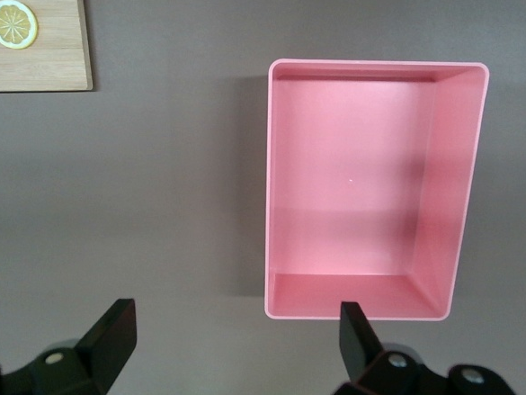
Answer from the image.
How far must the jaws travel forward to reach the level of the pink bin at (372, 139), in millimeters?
338
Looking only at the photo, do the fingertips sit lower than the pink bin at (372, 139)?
yes
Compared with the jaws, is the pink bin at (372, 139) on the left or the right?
right
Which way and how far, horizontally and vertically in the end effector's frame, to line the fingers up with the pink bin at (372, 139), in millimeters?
right 168 and up 80
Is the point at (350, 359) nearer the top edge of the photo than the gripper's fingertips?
no
